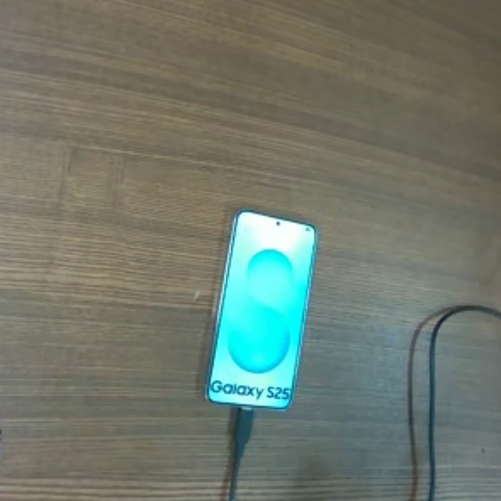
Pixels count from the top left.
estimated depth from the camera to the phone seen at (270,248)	42.5 cm
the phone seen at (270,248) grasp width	6.8 cm
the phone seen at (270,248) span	14.3 cm
